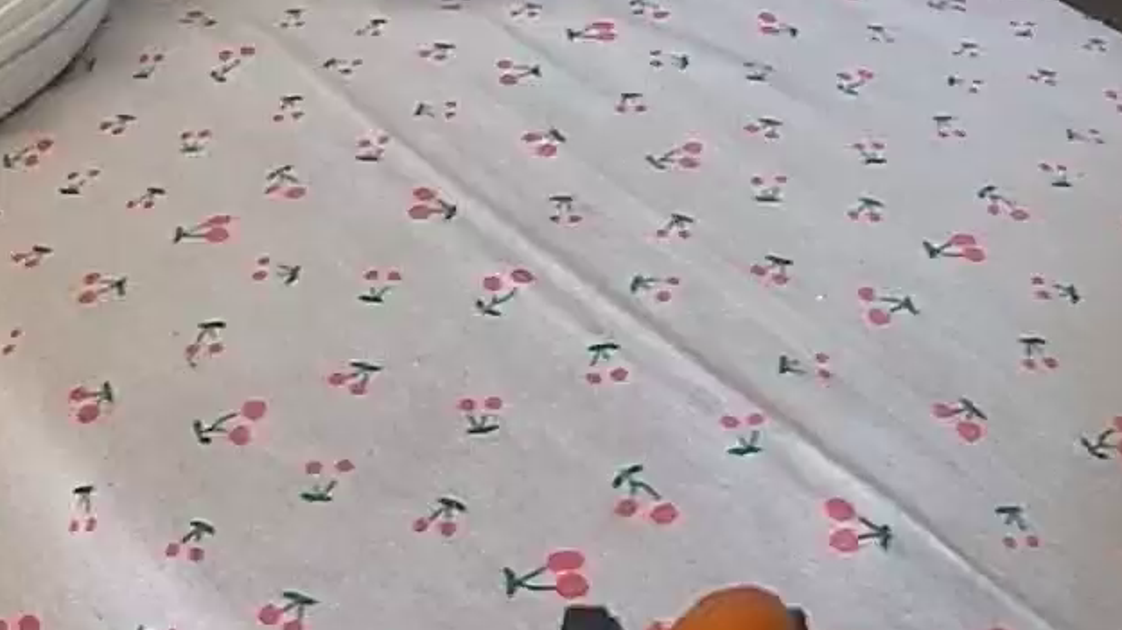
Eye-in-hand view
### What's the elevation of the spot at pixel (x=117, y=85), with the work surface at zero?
0.000 metres

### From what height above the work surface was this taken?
0.197 metres

